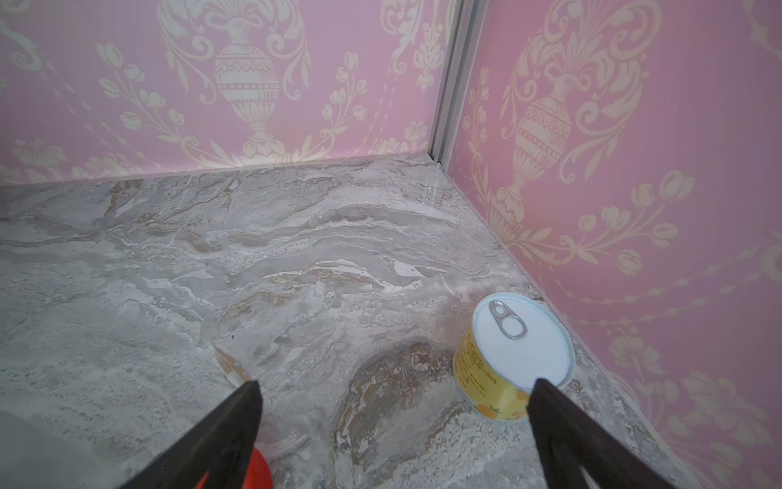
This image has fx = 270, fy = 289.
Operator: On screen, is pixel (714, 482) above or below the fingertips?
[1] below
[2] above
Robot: 1
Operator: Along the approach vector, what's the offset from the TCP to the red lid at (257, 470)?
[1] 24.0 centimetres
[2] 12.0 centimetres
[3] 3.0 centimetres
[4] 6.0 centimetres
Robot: 3
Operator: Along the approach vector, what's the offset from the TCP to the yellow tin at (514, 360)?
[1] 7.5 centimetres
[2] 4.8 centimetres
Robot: 1
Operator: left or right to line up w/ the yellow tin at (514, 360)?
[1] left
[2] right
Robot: 2
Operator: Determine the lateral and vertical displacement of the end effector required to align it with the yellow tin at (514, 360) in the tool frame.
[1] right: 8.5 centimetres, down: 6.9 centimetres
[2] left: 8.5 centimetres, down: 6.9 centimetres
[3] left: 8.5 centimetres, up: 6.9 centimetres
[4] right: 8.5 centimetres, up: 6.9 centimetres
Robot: 1
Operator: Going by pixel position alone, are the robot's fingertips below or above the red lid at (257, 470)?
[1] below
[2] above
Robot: 2
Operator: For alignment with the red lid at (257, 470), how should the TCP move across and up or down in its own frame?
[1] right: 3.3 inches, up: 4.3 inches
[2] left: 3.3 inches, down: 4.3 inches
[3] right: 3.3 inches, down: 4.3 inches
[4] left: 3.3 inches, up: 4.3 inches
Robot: 2
